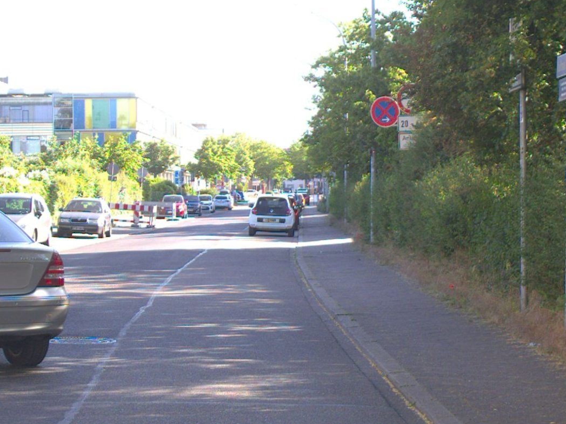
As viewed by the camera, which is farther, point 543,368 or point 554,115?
point 554,115

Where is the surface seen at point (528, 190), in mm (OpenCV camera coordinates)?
(2823, -241, 21425)

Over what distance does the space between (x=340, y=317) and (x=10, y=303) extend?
697 centimetres

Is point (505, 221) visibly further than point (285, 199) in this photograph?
No

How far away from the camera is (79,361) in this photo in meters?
15.2

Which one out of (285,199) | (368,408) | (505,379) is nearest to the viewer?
(368,408)

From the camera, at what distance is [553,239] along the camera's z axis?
19043mm

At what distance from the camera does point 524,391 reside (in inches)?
515

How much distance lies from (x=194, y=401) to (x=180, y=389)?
2.37 feet

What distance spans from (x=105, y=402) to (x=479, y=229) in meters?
14.3

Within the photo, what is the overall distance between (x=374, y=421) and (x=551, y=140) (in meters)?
9.12

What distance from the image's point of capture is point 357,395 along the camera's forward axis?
1313cm

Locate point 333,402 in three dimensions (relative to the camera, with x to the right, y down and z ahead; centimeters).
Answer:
(35, 130, 1274)

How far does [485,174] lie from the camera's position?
26.2 metres

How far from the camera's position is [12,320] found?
46.4ft

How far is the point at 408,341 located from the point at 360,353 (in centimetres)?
92

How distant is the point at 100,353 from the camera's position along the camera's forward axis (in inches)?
629

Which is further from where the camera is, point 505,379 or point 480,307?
point 480,307

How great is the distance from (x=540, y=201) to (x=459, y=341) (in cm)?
271

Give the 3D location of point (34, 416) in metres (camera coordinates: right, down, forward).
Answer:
(-1.61, 1.31, 11.89)

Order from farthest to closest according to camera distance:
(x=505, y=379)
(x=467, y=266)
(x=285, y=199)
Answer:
(x=285, y=199), (x=467, y=266), (x=505, y=379)

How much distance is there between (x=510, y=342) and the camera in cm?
1664

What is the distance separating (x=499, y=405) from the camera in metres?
12.4
